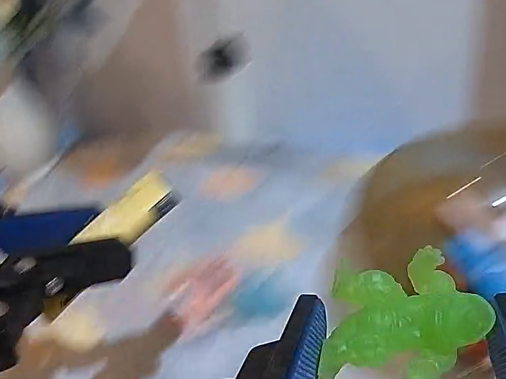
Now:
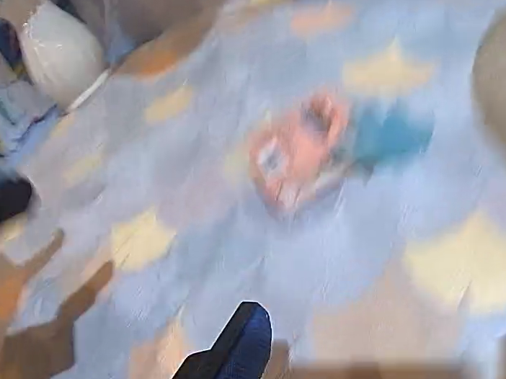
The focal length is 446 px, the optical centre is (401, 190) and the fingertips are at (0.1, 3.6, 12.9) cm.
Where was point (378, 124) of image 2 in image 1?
[256, 286]
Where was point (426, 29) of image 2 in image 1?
[308, 210]
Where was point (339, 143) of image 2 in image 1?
[227, 296]
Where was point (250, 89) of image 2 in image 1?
[169, 229]
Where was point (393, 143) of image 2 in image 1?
[264, 302]
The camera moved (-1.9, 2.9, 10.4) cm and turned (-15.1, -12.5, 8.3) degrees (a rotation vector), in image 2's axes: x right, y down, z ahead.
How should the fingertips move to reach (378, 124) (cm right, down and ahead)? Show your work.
Match in image 1: (256, 286)
Lens distortion: too large to triangulate
Depth by eye ≈ 20.8 cm
Right of the camera = (x - centre x) × depth / focal length = (378 - 401) × 20.8 / 446 = -1.1 cm
Down from the camera = (y - centre y) × depth / focal length = (124 - 190) × 20.8 / 446 = -3.1 cm
Offset = (right, down, depth) - fingertips = (-1.1, -3.1, 20.8) - (0.1, 3.6, 12.9) = (-1.2, -6.7, 7.9) cm
Would the fingertips close on that exact spot? no
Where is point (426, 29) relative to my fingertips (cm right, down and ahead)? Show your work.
Match in image 1: (308, 210)
Lens distortion: too large to triangulate
Depth by eye ≈ 28.6 cm
Right of the camera ≈ 1.6 cm
Down from the camera ≈ -10.9 cm
Offset = (right, down, depth) - fingertips = (1.6, -10.9, 28.6) - (0.1, 3.6, 12.9) = (1.5, -14.5, 15.7) cm
Would the fingertips close on that exact spot? no
